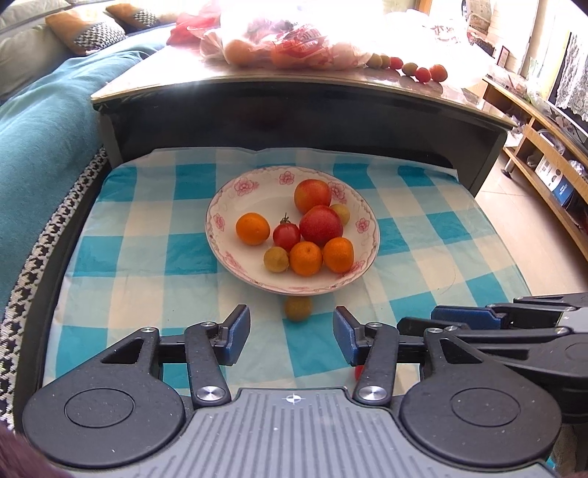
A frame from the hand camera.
Point (223,256) appears at a camera distance of 25.0 cm.
The camera depth at point (283,24) is 25.3 cm.
The camera depth at point (199,413) is 5.2 cm.
Point (186,302) sits 24.6 cm from the camera.
Taking depth into account, point (283,24) and point (223,256) are 28.8 cm apart.
Out of point (125,274) and point (458,103), closest to the camera is point (125,274).
